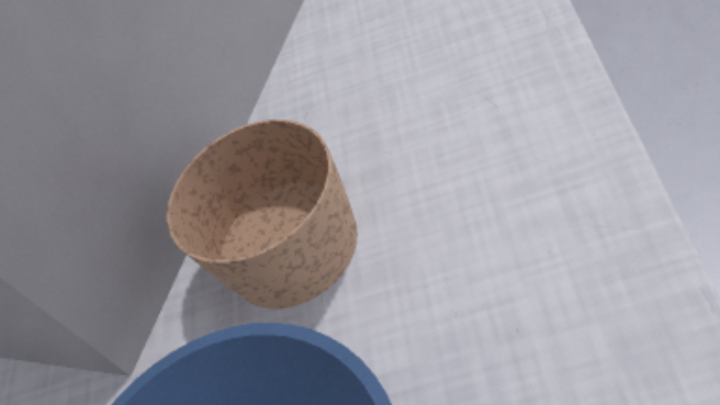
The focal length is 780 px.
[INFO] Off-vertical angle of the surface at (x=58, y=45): 0°
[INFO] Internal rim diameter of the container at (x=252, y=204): 6.6 cm
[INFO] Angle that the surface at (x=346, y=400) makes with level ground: 53°
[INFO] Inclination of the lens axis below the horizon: 48°
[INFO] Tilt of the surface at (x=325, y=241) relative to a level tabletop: 83°
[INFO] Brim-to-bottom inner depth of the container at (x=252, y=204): 3.5 cm
